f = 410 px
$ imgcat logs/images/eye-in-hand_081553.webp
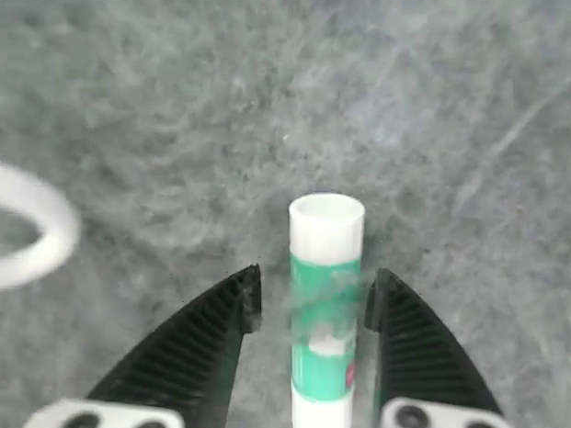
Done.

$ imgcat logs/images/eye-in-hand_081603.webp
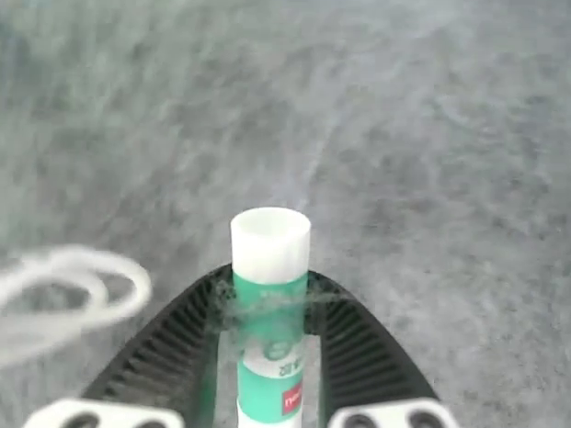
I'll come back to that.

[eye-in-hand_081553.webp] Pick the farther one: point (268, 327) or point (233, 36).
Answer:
point (268, 327)
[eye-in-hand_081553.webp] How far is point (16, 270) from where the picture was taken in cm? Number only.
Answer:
13.3
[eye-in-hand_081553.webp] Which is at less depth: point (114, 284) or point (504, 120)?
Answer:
point (504, 120)
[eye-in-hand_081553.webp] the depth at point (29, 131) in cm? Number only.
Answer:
11.9
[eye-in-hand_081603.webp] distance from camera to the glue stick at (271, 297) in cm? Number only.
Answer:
11.4
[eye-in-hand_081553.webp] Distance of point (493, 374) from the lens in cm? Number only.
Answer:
13.9
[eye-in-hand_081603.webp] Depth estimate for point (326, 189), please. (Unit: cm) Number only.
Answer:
17.5
